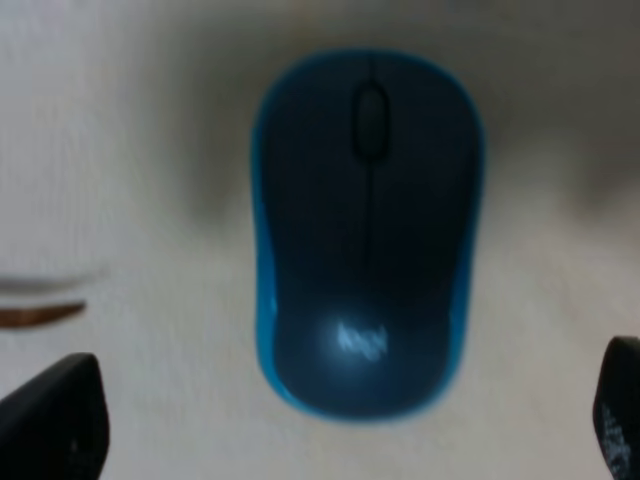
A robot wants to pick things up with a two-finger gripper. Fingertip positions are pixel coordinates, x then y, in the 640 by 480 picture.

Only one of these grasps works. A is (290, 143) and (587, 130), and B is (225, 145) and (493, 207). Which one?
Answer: B

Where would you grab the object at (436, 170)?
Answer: [[216, 227], [511, 232]]

